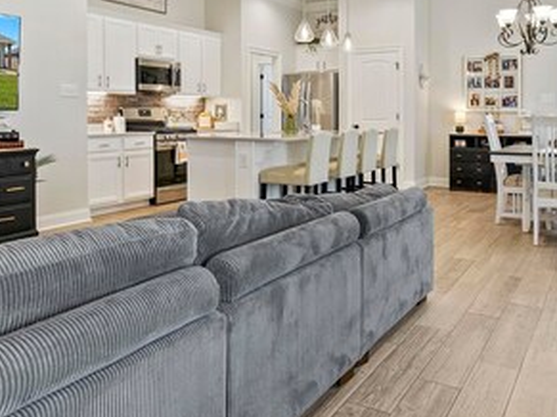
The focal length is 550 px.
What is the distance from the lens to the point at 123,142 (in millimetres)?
6287

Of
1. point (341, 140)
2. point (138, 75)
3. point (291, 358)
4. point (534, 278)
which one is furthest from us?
point (138, 75)

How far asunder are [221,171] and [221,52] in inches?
128

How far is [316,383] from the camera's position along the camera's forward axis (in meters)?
2.15

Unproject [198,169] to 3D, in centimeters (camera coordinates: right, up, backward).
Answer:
(-81, 41, -548)

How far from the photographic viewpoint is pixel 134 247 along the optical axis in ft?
4.59

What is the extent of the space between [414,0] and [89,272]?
7484 millimetres

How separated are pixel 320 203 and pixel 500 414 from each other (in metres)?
1.05

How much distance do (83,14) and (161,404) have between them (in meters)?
4.92

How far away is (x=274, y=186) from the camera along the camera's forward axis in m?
5.50

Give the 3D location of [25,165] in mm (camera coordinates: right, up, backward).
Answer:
(-2104, 374, -4540)

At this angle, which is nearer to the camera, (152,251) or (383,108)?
(152,251)

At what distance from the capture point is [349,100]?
328 inches

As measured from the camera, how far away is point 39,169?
5.14 meters

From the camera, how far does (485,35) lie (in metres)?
7.84

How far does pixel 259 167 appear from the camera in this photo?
202 inches

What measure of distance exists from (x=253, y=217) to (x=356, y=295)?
74 centimetres

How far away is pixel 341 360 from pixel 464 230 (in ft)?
11.2

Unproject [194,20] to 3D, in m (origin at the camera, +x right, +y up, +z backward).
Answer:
(-1.25, 2.79, -7.80)

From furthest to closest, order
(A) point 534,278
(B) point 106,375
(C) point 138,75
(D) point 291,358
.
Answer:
(C) point 138,75 → (A) point 534,278 → (D) point 291,358 → (B) point 106,375

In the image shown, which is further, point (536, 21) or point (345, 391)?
point (536, 21)

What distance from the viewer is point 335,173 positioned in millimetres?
5359

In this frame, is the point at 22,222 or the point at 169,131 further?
the point at 169,131
